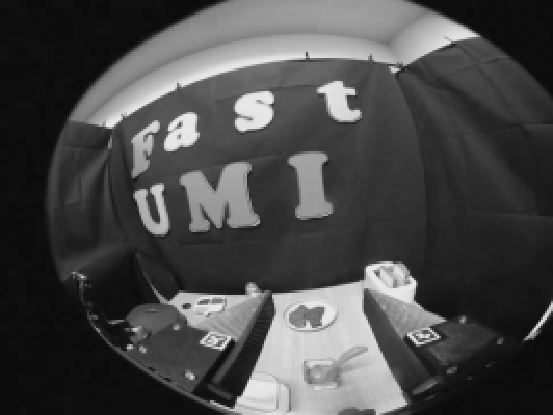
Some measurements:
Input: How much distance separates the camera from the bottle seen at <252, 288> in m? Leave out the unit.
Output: 0.576
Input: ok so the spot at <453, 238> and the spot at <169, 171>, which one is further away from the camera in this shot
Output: spot at <169, 171>
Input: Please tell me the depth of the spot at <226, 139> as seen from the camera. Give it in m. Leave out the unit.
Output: 0.756
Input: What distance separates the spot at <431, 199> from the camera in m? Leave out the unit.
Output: 0.630
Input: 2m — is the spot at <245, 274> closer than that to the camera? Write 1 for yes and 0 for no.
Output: 1
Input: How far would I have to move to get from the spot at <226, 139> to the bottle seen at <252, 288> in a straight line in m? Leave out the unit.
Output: 0.688
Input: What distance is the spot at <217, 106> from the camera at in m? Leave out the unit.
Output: 0.742
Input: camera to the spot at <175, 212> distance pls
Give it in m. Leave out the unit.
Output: 0.837
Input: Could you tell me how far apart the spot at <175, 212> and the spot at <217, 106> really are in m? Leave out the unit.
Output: 0.610
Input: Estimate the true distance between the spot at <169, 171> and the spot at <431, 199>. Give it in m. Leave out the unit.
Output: 1.284
